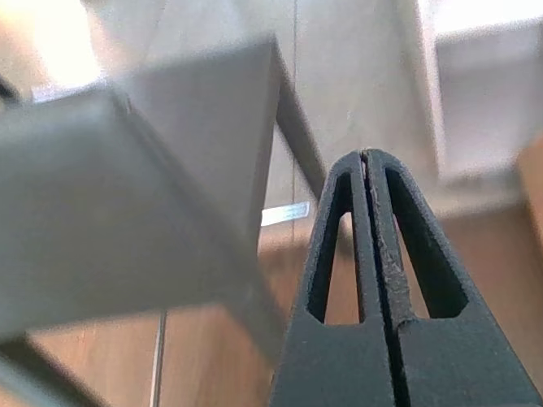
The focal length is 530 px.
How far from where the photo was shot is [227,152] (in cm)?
62.0

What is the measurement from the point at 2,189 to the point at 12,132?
0.06 meters

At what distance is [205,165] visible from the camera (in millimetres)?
616

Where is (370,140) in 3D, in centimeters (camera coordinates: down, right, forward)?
(-16.8, 26.2, 135.8)

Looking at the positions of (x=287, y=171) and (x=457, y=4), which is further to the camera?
(x=287, y=171)

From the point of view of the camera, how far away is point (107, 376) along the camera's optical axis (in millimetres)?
1175

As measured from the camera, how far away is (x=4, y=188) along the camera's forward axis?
0.40 metres

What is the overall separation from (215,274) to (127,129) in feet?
0.56

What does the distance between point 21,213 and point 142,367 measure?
0.82 metres

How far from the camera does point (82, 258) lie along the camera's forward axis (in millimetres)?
462

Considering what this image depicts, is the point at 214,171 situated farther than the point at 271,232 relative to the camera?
No

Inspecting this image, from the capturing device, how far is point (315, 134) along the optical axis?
1451mm

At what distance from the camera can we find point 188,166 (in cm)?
62.4

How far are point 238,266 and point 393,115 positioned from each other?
1.01 m

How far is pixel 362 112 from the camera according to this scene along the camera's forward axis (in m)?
1.44

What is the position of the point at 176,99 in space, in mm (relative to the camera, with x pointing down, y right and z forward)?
(-142, -126, 720)

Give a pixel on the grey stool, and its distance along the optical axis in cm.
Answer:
(29, 229), 43.5 cm

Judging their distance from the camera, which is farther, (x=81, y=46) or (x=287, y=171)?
(x=81, y=46)
